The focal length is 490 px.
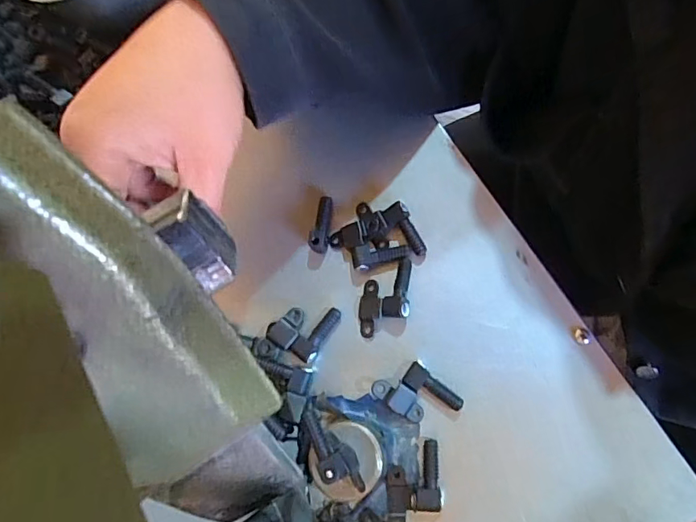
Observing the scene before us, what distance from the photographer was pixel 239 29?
228mm

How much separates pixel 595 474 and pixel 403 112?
235 millimetres

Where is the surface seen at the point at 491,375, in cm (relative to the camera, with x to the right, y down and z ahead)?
(8.3, 6.6, 27.6)

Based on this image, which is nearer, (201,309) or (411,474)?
(201,309)

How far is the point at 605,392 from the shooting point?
0.26 metres

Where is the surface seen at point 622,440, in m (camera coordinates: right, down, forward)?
(0.151, 0.098, 0.256)

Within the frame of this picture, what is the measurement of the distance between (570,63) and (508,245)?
0.11 meters

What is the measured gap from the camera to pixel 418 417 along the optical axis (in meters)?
0.28

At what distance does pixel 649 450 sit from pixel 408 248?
173mm

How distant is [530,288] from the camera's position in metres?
0.28

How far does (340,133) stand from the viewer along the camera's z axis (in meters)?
0.30

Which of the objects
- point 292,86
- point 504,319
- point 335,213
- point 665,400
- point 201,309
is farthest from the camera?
point 665,400

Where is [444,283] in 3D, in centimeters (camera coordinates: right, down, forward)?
(6.0, 1.4, 29.3)

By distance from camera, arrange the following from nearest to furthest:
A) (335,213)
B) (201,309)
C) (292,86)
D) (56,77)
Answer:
(201,309) → (292,86) → (335,213) → (56,77)

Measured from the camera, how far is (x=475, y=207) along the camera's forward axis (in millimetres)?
298

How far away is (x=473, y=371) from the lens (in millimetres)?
279

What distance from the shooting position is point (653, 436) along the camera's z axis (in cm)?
25.4

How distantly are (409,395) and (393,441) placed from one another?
0.03 metres

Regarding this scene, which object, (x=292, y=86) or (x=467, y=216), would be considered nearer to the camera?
(x=292, y=86)

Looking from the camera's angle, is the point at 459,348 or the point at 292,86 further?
the point at 459,348

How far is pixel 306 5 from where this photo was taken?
0.785 ft

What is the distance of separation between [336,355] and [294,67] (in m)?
0.16

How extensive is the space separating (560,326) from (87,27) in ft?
1.24
